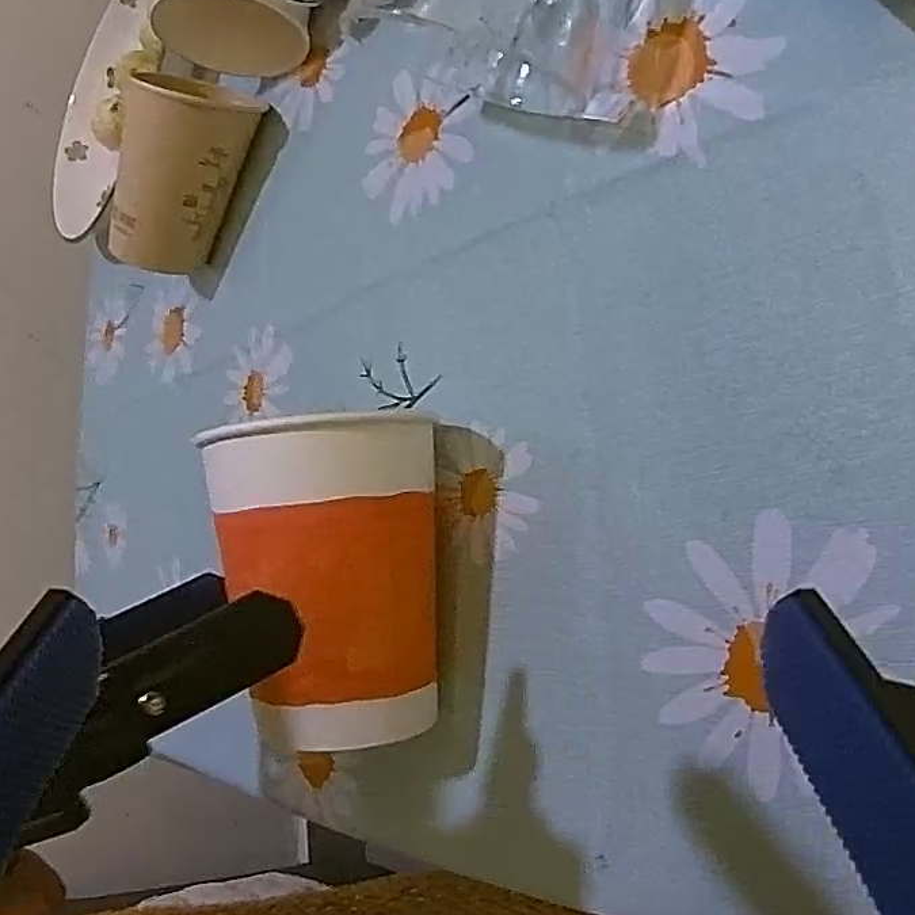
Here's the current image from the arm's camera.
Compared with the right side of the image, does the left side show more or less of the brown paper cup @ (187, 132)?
More.
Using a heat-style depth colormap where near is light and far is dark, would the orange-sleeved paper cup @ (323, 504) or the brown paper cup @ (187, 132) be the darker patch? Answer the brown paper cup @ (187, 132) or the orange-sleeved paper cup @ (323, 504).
The brown paper cup.
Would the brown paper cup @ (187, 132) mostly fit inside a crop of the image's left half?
Yes.
